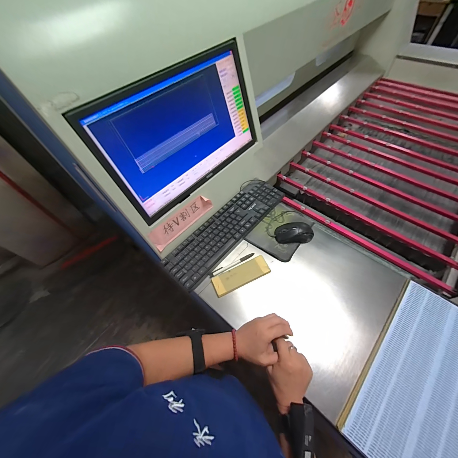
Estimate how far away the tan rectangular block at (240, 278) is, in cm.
54.0
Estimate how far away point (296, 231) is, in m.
0.582
